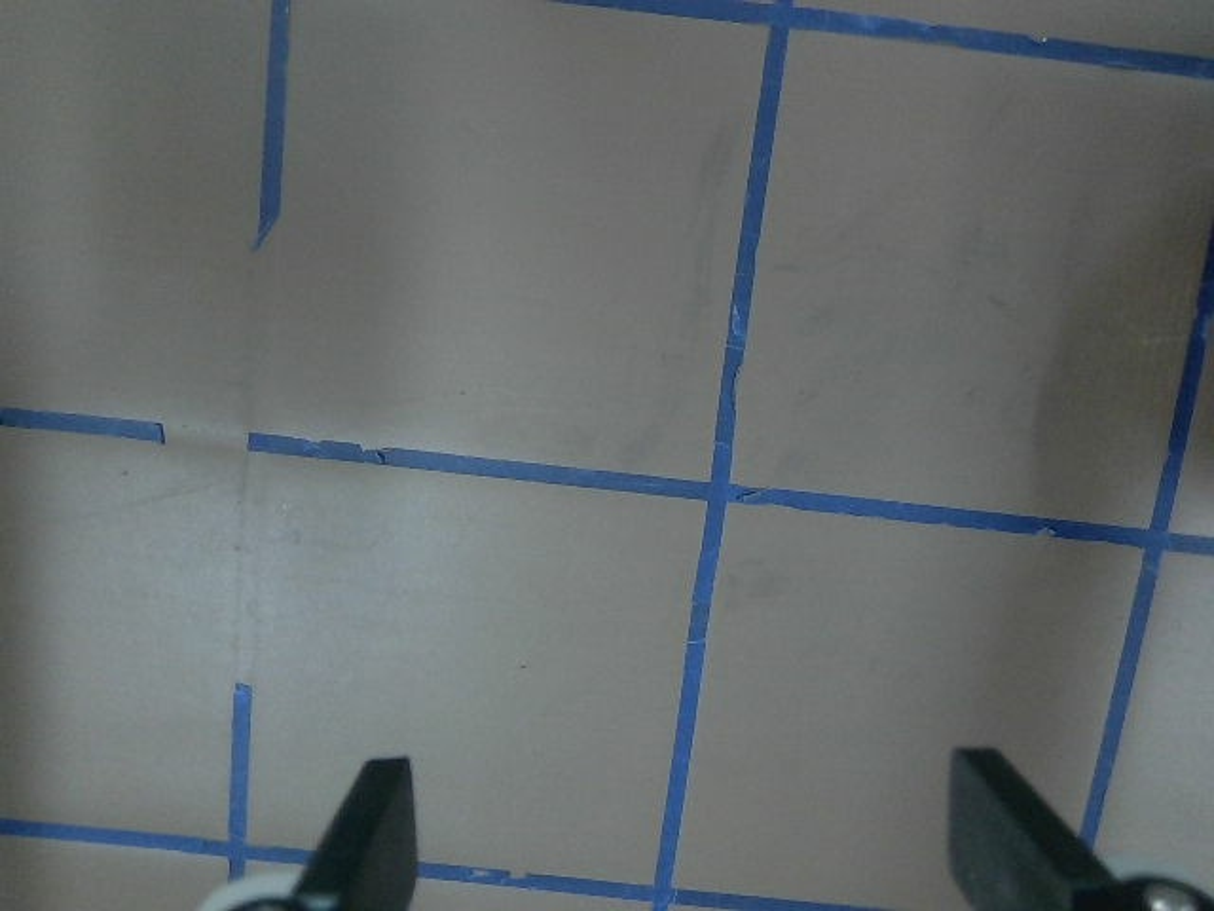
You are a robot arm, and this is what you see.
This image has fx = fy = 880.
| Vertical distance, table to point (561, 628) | 0.0 centimeters |
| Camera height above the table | 45.8 centimeters |
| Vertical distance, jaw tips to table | 31.0 centimeters |
